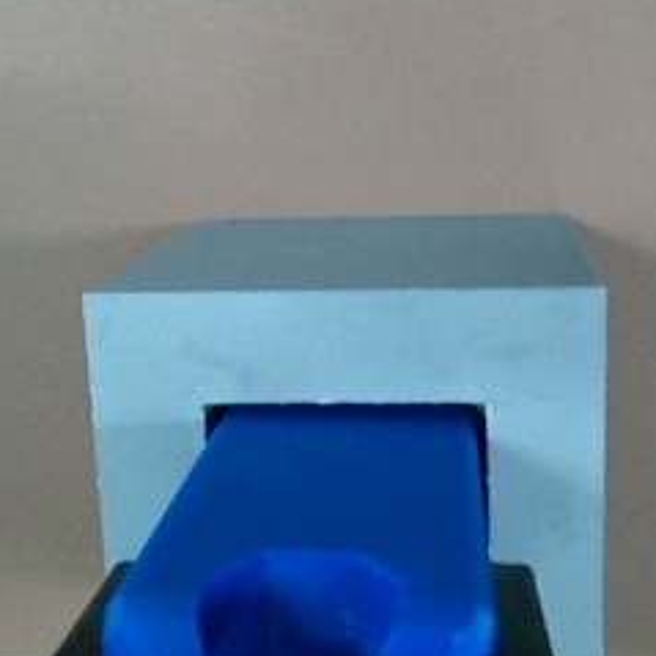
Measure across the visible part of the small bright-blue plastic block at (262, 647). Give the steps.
Actual size ~ 4.5 cm
Opposite edges: (102, 647), (492, 647)
Size in the image = 492 - 102 = 390 px
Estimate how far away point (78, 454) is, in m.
0.273
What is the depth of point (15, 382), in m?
0.270
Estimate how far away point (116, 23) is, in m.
0.253
